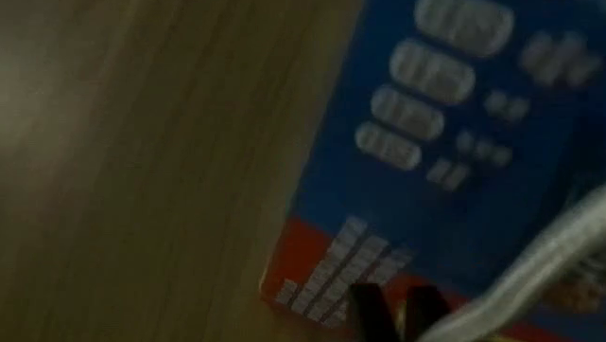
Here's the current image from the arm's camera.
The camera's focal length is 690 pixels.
Question: distance camera the surface at <52, 331>
Measure in inches.
Answer: About 11.1 in

Question: camera to the surface at <63, 158> distance pls
Measure in inches.
Answer: About 12.3 in

Question: I need to know: is the surface at <231, 268> over 16 in from the camera? Reply YES or NO.
Answer: NO

Question: Of the surface at <288, 282> and the surface at <446, 175>, which lies nearer to the camera?
Answer: The surface at <446, 175>

Question: 4 in: is the surface at <418, 237> farther than that from the camera? Reply YES or NO.
Answer: YES

Question: depth from camera for the surface at <27, 106>
Measure in inches.
Answer: About 12.5 in

Question: Distance from the surface at <231, 268> to the surface at <27, 106> in inches?
Answer: About 4.7 in

Question: Between the surface at <418, 237> and the surface at <446, 175>, how far is it in inches?
Answer: About 1.4 in

